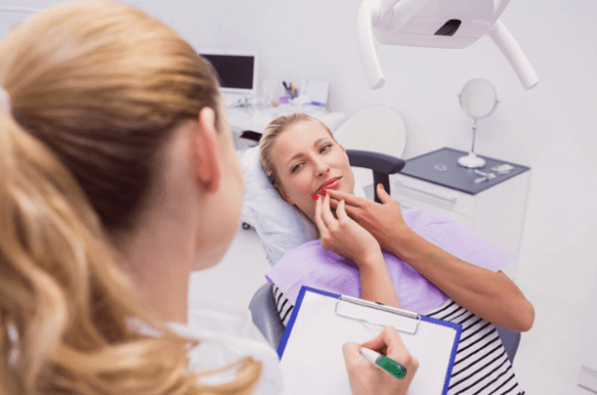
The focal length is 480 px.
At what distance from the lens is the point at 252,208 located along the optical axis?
142 cm

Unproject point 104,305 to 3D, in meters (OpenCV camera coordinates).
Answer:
(-0.16, 0.09, 0.40)

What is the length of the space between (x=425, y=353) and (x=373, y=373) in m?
0.16

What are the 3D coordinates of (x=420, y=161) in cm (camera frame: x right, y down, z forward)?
(61, -18, 242)

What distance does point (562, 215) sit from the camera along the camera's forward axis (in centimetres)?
231

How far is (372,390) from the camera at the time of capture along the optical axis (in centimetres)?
77

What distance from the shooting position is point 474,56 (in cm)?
241

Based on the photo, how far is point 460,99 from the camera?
238cm

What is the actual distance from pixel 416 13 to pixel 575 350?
1.86 metres

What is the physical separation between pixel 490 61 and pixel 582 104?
470 mm

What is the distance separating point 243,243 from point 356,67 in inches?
50.5

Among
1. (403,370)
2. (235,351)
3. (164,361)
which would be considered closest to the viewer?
(164,361)

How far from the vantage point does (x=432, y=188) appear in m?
2.18

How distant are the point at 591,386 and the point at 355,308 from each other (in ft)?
4.58

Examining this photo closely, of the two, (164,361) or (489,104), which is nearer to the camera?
(164,361)

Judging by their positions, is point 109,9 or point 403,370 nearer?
point 109,9

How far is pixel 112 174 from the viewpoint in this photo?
395 millimetres

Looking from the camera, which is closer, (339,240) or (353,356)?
(353,356)

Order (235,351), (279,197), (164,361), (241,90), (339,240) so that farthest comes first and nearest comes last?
1. (241,90)
2. (279,197)
3. (339,240)
4. (235,351)
5. (164,361)

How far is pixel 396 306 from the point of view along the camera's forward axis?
0.99 meters

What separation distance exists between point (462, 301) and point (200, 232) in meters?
0.79

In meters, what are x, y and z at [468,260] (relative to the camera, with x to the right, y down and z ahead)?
(0.42, 0.16, 1.21)

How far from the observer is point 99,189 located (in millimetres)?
396
